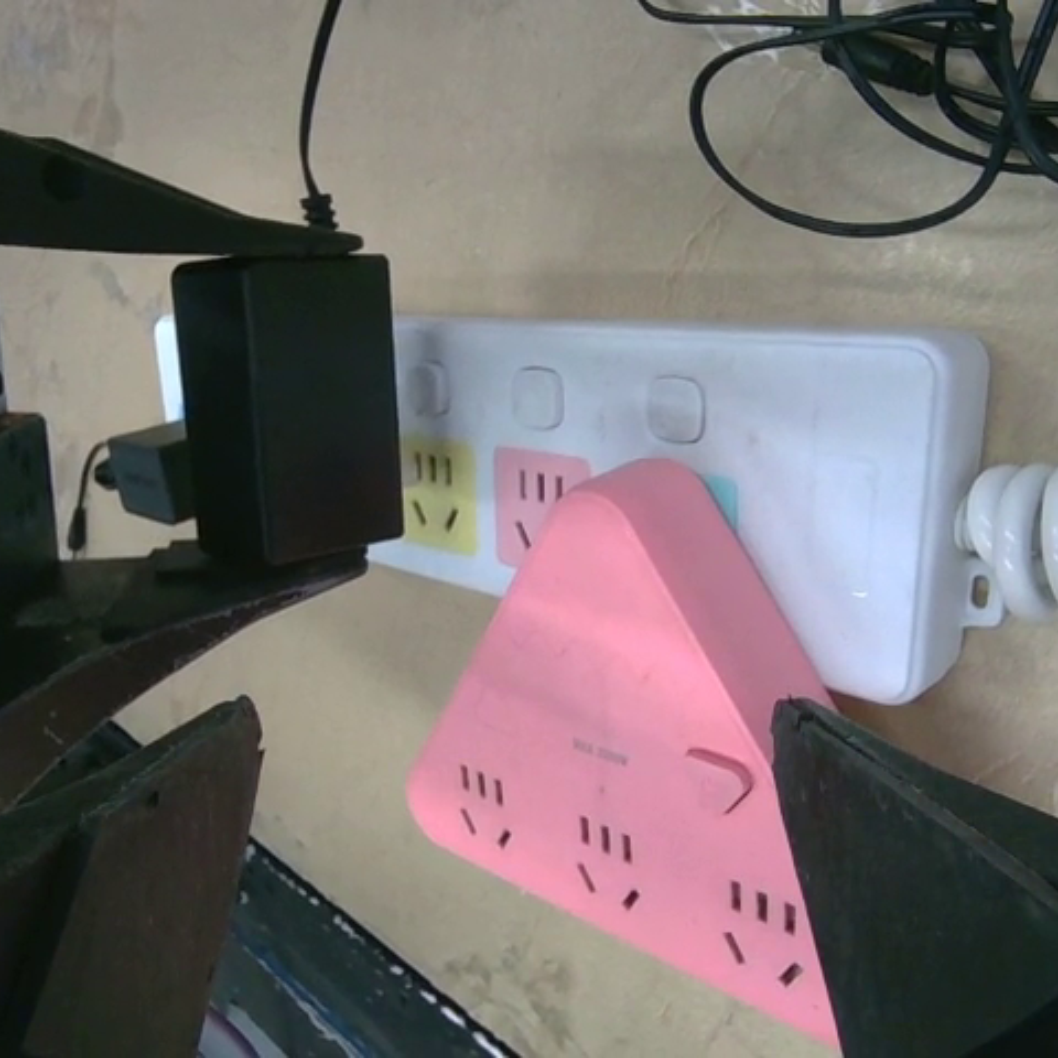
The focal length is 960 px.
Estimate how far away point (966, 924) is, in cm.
8.2
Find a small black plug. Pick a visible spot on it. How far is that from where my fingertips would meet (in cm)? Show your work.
Where the fingertips would meet: at (515, 711), depth ≈ 14.8 cm
Small black plug: at (155, 468), depth ≈ 29.3 cm
Forward = object depth - fingertip depth = 29.3 - 14.8 = 14.5 cm
Right of the fingertips ≈ -11.3 cm
Down from the fingertips ≈ -4.9 cm
Total distance = √(forward² + right² + down²) = √(14.5² + (-11.3)² + (-4.9)²) = 19.0 cm
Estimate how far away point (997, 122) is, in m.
0.193
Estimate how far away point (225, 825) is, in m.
0.125
